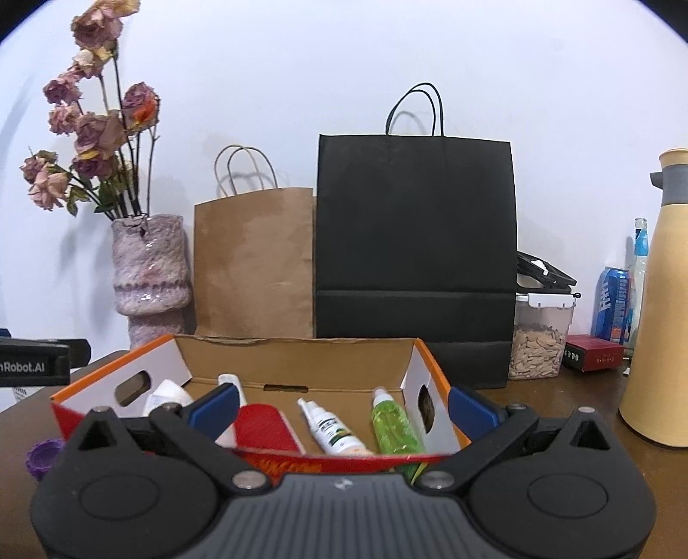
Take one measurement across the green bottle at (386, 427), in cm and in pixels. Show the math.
True size ≈ 3.3 cm
Edges: (374, 433), (407, 417)
Size in the image = √((407 - 374)² + (433 - 417)²) = 37 px
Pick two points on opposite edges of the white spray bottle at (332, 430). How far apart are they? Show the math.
True size ≈ 2.9 cm
Edges: (318, 445), (341, 421)
Size in the image = √((341 - 318)² + (445 - 421)²) = 33 px
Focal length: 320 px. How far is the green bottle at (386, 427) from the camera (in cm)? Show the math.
Distance = focal length · true size / size in the image = 320 · 3.3 / 37 = 28.5 cm
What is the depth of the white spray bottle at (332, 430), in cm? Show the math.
Distance = focal length · true size / size in the image = 320 · 2.9 / 33 = 28.1 cm
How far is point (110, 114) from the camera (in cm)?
28.0
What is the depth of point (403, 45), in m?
0.41
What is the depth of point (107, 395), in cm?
25.0
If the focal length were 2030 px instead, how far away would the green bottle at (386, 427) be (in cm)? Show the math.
Distance = focal length · true size / size in the image = 2030 · 3.3 / 37 = 181.1 cm
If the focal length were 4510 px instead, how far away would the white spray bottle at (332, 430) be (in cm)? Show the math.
Distance = focal length · true size / size in the image = 4510 · 2.9 / 33 = 396.3 cm
